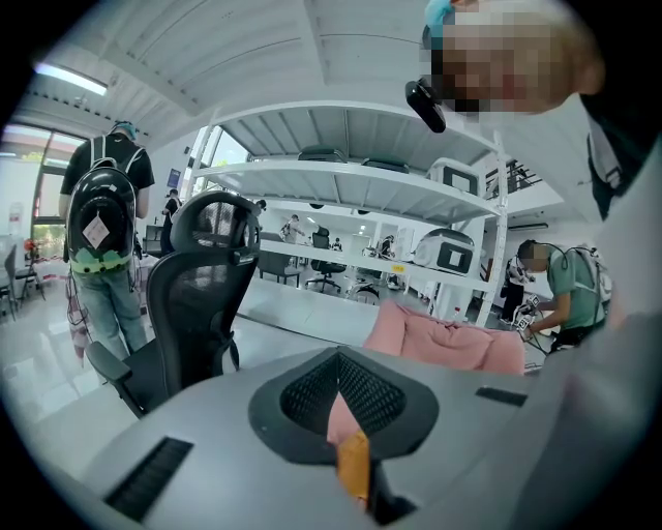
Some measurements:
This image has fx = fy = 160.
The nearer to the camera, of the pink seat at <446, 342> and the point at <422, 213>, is the pink seat at <446, 342>.
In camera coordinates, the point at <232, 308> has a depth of 56 cm.
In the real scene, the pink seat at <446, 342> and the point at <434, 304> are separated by 84 cm, point to point.
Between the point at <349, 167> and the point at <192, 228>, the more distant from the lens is the point at <349, 167>.
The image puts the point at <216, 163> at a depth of 354 cm.
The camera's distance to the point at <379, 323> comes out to 58 cm.
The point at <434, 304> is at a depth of 120 cm.
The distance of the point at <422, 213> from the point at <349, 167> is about 74 cm.
